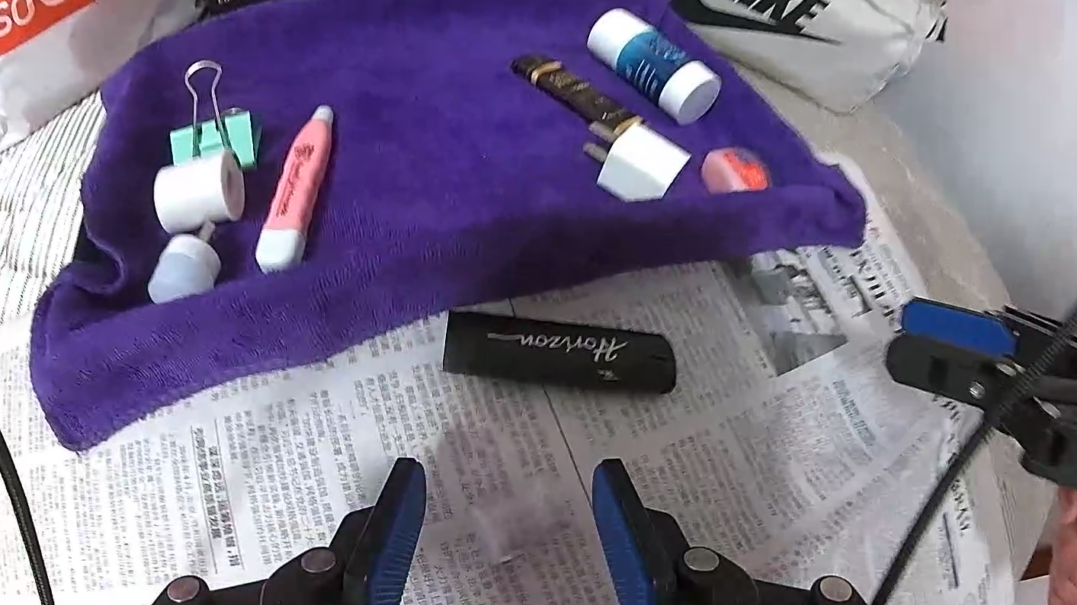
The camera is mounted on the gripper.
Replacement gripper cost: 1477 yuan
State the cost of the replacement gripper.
The replacement gripper costs 1477 yuan.
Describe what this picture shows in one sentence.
Several small items rest on a purple towel spread over newspaper, with a black object marked "Horizon" in front of it and black and blue gripper fingers at the bottom edge.
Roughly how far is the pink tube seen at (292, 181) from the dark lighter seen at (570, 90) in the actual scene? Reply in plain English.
The distance is about 14.1 centimeters.
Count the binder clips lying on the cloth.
One binder clip
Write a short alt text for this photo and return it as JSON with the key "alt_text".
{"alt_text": "Small household and stationery items on a purple towel, with a black object and gripper fingers over newspaper"}
